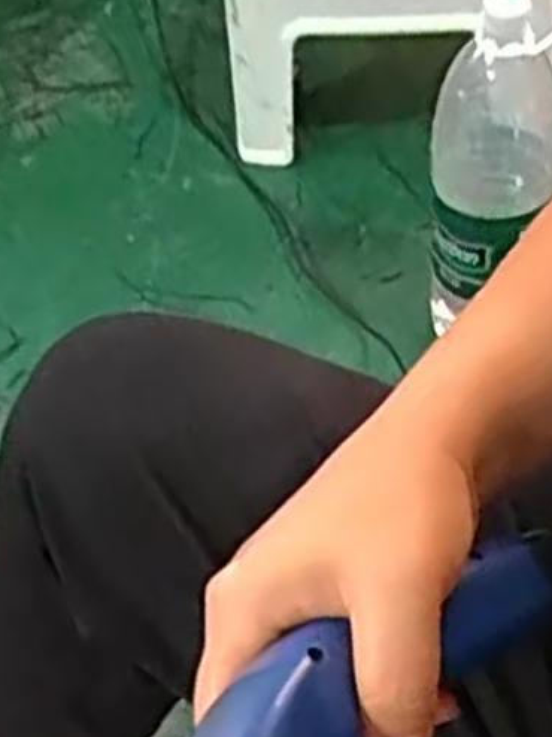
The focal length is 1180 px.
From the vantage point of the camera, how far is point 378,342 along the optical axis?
39.44 inches

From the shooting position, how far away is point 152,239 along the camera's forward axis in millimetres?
1162

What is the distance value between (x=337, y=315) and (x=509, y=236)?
220 mm

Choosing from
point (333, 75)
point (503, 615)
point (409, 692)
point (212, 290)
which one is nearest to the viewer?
point (409, 692)

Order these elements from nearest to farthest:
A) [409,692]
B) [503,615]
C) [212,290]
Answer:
[409,692]
[503,615]
[212,290]

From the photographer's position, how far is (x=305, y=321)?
42.31 inches

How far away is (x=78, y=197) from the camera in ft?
4.012

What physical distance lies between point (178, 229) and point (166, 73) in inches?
9.31

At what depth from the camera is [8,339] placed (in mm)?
1098

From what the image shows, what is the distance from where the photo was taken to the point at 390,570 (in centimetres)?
31.1

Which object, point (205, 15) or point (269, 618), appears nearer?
point (269, 618)

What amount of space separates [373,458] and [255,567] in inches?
1.91

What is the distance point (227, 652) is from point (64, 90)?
3.499ft

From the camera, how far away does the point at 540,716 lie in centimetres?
42.7

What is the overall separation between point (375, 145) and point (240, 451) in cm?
74.0

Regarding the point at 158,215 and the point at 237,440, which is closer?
the point at 237,440

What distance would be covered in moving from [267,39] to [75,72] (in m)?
0.303

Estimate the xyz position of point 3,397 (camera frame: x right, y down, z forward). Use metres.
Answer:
(-0.238, 0.027, 1.061)

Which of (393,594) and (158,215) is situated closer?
(393,594)

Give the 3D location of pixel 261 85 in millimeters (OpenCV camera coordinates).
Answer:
(-11, -262, 1143)

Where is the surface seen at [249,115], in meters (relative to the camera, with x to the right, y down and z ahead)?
(-0.023, -0.240, 1.172)

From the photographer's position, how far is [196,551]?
0.529 m

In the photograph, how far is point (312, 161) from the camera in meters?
1.209
